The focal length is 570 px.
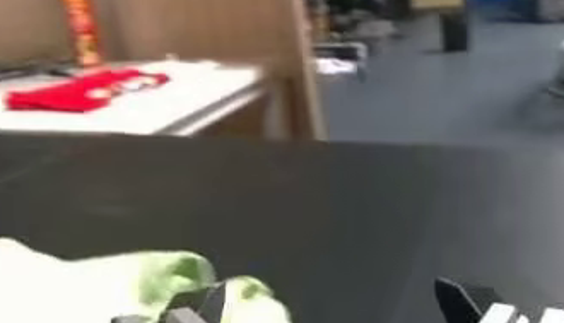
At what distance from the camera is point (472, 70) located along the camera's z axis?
4.211 m

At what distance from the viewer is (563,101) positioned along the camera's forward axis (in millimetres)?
3236

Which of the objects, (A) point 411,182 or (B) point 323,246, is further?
(A) point 411,182

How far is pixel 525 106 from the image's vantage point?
3.242 metres

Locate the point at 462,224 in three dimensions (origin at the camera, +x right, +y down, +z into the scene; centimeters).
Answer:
(14.5, 5.1, 44.4)

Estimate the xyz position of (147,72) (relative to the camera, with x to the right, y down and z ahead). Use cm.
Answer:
(-27.7, -18.5, 118.2)

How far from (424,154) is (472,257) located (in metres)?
0.207

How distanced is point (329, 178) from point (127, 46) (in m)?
1.272

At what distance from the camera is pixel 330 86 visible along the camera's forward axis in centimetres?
438.8

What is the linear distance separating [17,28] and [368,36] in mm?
4330

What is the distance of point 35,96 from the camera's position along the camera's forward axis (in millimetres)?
1117

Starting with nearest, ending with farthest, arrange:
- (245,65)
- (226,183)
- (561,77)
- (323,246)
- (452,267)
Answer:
(452,267), (323,246), (226,183), (245,65), (561,77)

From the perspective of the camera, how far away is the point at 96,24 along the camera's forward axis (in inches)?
66.93

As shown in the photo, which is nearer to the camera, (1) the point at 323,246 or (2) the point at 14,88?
(1) the point at 323,246

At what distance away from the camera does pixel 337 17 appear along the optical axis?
20.931 ft

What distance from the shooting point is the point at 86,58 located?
60.34 inches

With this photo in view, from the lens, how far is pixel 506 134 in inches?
113.11

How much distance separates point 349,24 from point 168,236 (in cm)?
598.9

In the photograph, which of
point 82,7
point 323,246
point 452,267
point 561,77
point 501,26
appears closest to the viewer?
point 452,267

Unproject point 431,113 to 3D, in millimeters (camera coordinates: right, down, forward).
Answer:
(920, -293, 3414)

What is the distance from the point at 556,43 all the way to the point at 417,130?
231.3 cm

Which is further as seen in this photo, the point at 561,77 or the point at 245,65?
the point at 561,77

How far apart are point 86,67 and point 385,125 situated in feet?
7.014
